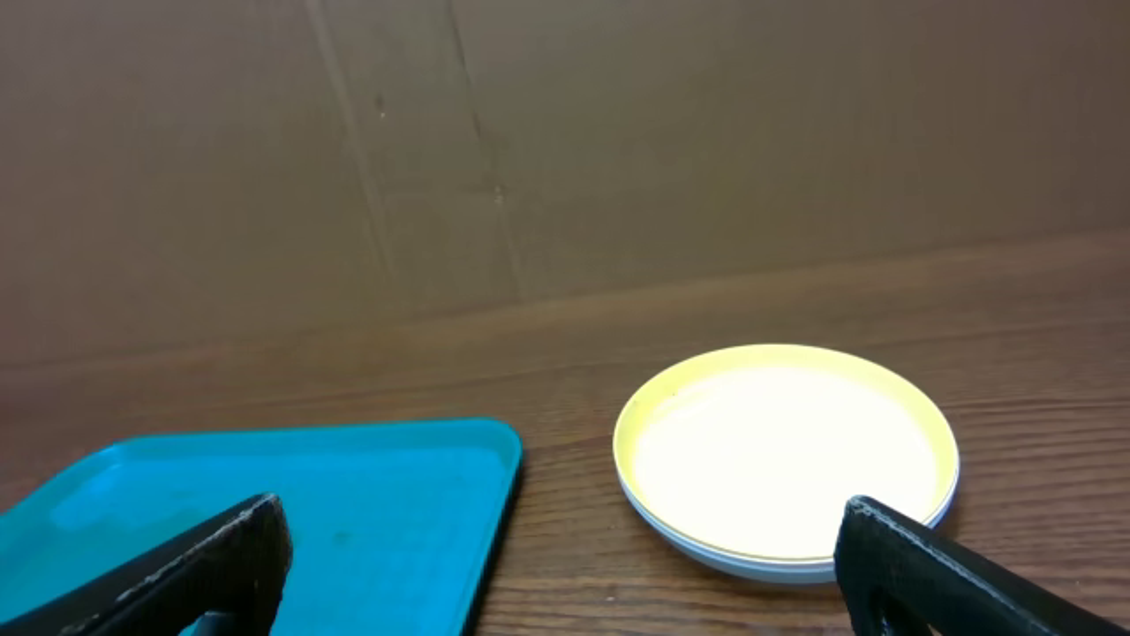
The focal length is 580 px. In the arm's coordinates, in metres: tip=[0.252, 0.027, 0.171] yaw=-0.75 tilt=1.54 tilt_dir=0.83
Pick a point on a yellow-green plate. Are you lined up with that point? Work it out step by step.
Yellow-green plate: at (788, 463)
Where the gripper would land if it went straight down: below the image
Gap right in the image ≈ 0.100 m
Gap up in the image ≈ 0.197 m
Image right, in the arm's axes = (cos(yaw), sin(yaw)) = (cos(-0.75), sin(-0.75)) = (0.732, -0.682)
Image up, in the arm's axes = (-sin(yaw), cos(yaw)) = (0.682, 0.732)
Move = gap right * image right + gap up * image up = 0.100 * (0.732, -0.682) + 0.197 * (0.682, 0.732) = (0.208, 0.076) m
Goal = tip + move = (0.252, 0.027) + (0.208, 0.076) = (0.460, 0.103) m
Distance to move = sqrt(0.208^2 + 0.076^2) = 0.221 m
Lined up (within 0.02 m)? 0.221 >= 0.02, so no
